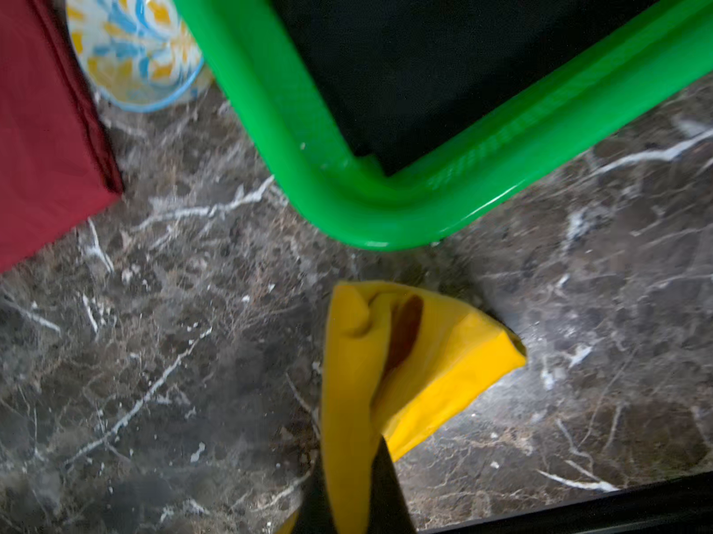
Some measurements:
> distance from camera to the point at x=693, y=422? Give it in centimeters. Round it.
Around 22 cm.
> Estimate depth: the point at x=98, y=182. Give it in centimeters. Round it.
Around 27 cm.
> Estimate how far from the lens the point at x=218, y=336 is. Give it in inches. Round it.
Around 12 in.
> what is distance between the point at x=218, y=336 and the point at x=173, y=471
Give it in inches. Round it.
Around 7 in.
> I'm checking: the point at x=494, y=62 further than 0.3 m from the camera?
No.
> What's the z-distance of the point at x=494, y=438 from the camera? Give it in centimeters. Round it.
Around 25 cm.
